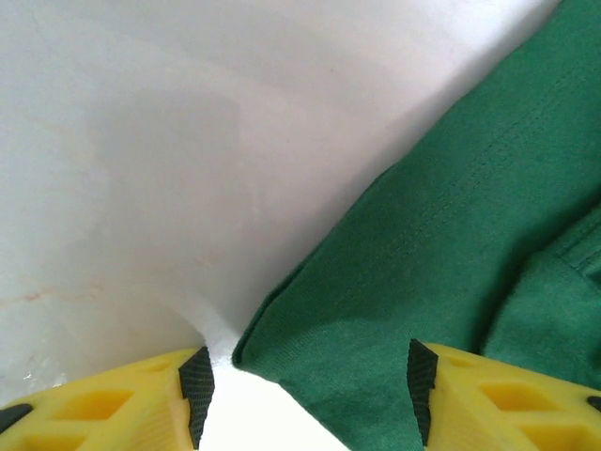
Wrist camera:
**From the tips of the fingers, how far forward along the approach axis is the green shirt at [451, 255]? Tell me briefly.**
23 millimeters from the fingertips.

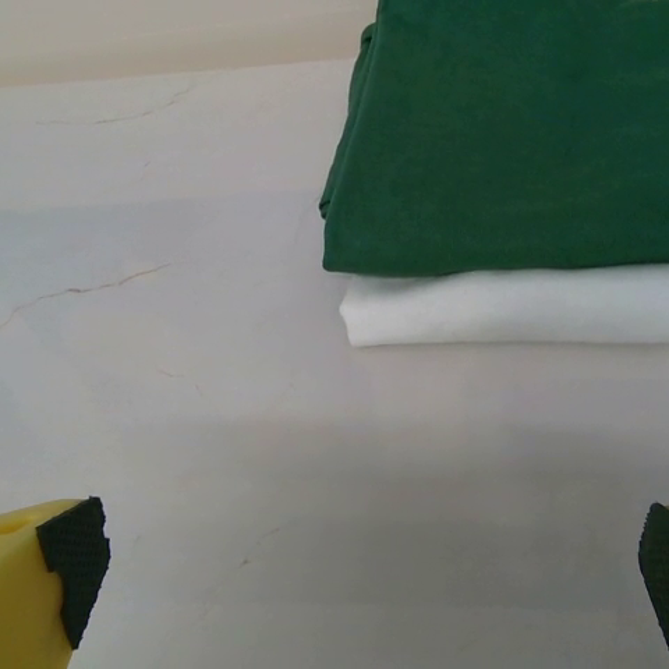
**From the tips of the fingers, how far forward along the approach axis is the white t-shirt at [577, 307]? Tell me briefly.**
116 millimeters from the fingertips.

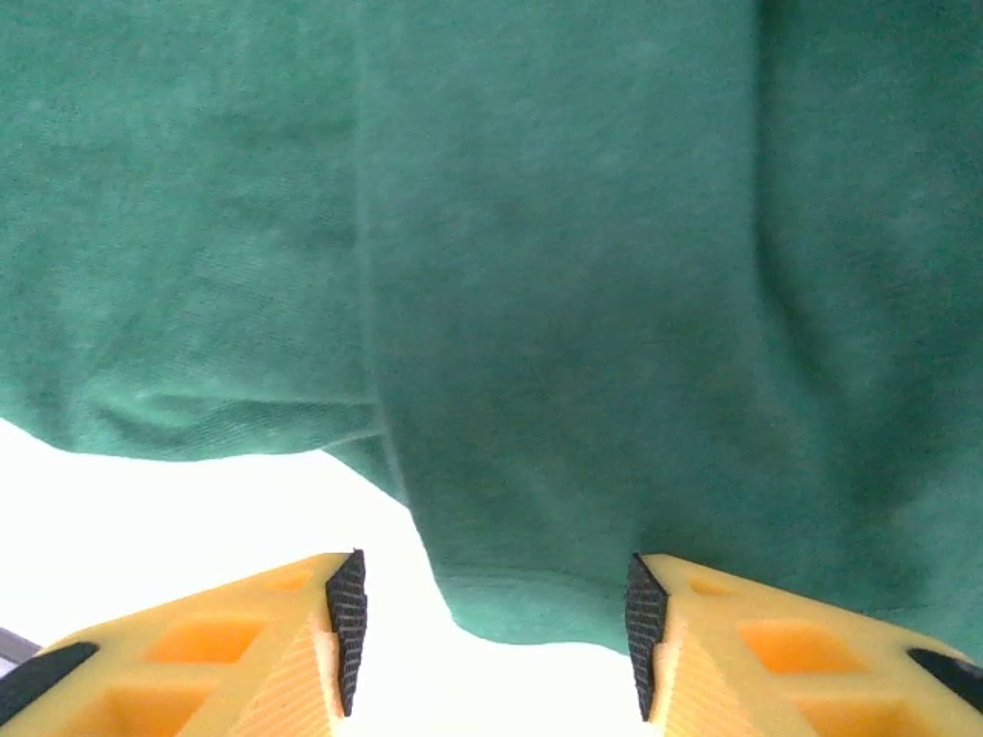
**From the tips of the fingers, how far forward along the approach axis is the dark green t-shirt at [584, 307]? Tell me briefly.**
11 millimeters from the fingertips.

